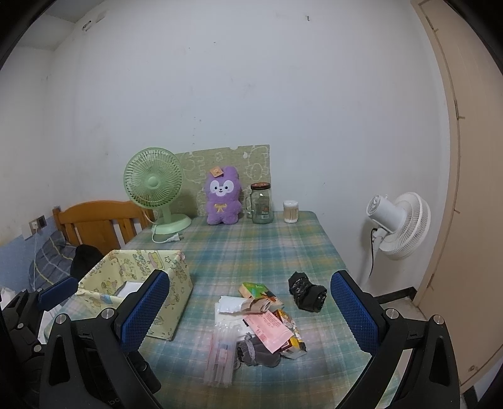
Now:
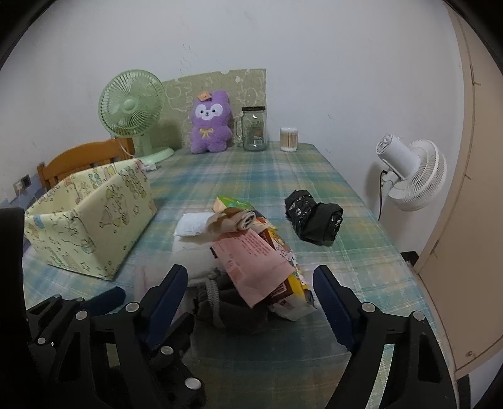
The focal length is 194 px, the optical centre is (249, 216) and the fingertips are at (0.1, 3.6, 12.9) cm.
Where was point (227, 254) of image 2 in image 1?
[255, 325]
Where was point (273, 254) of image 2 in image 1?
[282, 326]
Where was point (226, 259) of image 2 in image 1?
[255, 328]
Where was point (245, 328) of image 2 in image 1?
[268, 364]
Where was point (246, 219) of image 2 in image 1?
[266, 305]
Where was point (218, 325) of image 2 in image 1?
[254, 363]
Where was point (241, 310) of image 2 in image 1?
[266, 355]
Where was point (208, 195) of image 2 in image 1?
[230, 273]
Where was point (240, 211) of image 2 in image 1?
[261, 299]
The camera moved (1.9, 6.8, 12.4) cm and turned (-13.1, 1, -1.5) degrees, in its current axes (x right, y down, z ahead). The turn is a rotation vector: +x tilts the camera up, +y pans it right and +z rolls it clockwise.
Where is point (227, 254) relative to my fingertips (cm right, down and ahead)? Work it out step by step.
In image 1: (255, 325)
Lens distortion: large, but it has little effect on this depth
Corrected for the turn = (255, 325) rotated by (13.1, -1, 1.5) degrees = (249, 273)
Parallax in x = 249 - 227 = 22 px
Pixels from centre = 249 - 249 = 0 px
Depth = (focal length × move right - pixels from centre × move ahead) / parallax = (194 × 1.9 - 0 × 12.4) / 22 = (368.6 - 0) / 22 = 368.6 / 22 = 16.8 cm
Right of the camera = (x - centre x) × depth / focal length = (227 - 249) × 16.8 / 194 = -1.9 cm
Down from the camera = (y - centre y) × depth / focal length = (254 - 216) × 16.8 / 194 = 3.3 cm
Offset = (right, down, depth) - fingertips = (-1.9, 3.3, 16.8) - (0.1, 3.6, 12.9) = (-2.0, -0.3, 3.9) cm
Between the fingers? no
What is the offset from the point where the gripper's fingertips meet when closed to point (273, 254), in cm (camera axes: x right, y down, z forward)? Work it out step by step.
In image 1: (282, 326)
Lens distortion: too large to triangulate
Estimated depth ≈ 13.7 cm
Right of the camera = (x - centre x) × depth / focal length = (273 - 249) × 13.7 / 194 = 1.7 cm
Down from the camera = (y - centre y) × depth / focal length = (254 - 216) × 13.7 / 194 = 2.7 cm
Offset = (right, down, depth) - fingertips = (1.7, 2.7, 13.7) - (0.1, 3.6, 12.9) = (1.6, -0.9, 0.8) cm
Between the fingers? maybe
